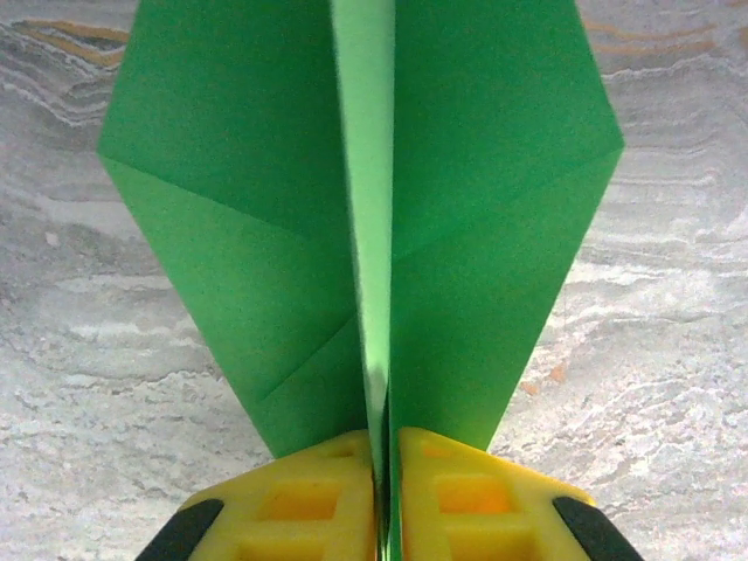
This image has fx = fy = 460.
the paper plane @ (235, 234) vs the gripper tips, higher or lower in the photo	higher
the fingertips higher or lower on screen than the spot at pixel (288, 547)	higher
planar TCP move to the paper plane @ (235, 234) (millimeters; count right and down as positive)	[-27, -44]
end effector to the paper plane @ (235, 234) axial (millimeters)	9
